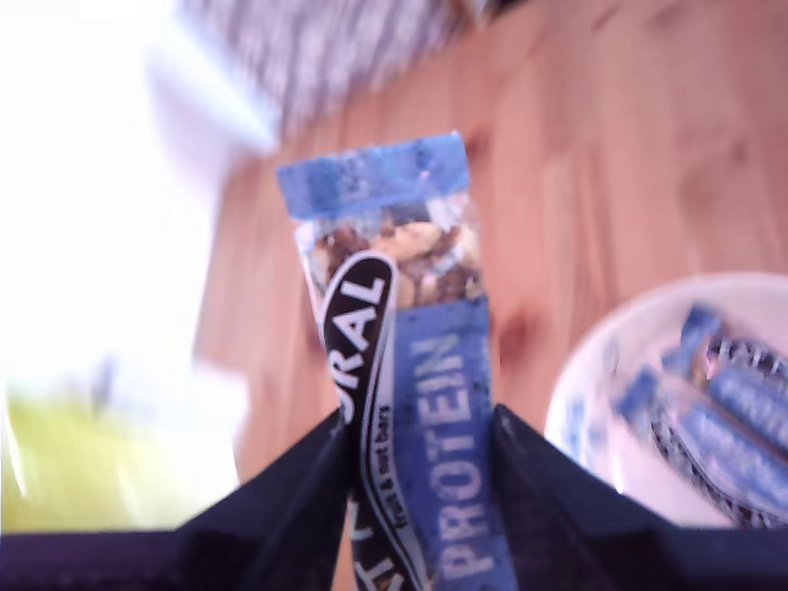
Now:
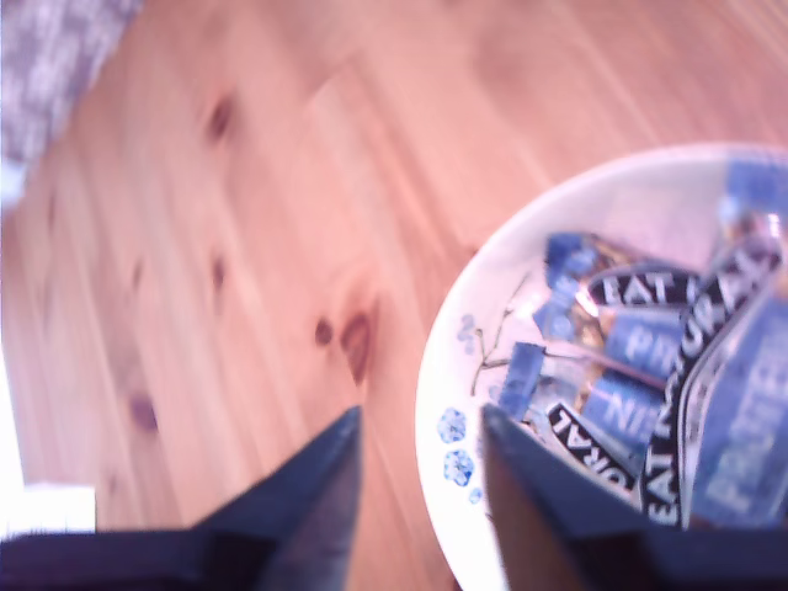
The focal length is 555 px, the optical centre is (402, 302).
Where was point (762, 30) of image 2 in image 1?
out of view
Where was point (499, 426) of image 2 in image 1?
on the gripper
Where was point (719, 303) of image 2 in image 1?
out of view
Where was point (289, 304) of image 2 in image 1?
hidden
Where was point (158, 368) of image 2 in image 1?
hidden
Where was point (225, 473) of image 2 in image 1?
hidden
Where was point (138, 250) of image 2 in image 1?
hidden
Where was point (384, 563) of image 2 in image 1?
hidden
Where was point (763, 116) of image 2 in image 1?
out of view
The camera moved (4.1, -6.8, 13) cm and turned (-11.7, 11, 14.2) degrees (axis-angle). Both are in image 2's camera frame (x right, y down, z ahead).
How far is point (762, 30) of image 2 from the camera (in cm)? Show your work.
In image 1: out of view, so can't triangulate
Depth by eye ~ 20.0 cm
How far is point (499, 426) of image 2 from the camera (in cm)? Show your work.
In image 1: it moves with the camera, so can't triangulate
Depth by eye ~ 11.7 cm
